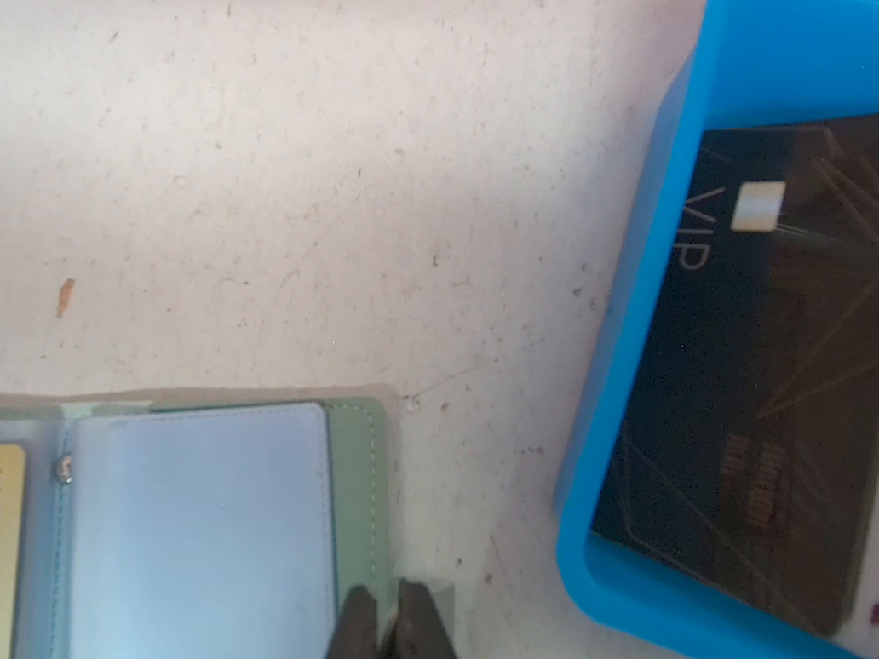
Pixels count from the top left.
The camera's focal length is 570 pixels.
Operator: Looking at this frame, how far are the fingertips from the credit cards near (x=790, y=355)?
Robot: Approx. 9.2 centimeters.
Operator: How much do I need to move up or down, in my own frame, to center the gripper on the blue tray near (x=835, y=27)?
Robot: 7.9 centimeters up.
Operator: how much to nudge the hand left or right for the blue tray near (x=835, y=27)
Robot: 10.1 centimeters right.
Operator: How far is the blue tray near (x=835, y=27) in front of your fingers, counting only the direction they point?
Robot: Approx. 7.2 centimeters.
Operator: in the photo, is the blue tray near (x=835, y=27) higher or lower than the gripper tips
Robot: Higher.
